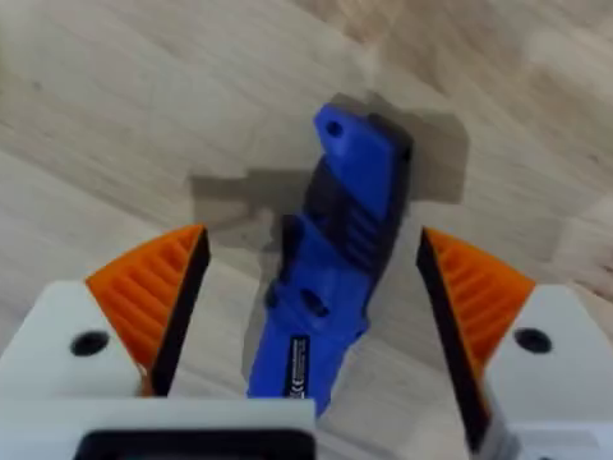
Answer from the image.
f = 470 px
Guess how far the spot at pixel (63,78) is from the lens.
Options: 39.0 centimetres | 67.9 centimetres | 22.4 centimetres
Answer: 22.4 centimetres
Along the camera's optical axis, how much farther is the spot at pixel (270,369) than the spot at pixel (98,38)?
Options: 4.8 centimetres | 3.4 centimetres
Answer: 3.4 centimetres
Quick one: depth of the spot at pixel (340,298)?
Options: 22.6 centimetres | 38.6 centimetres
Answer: 22.6 centimetres
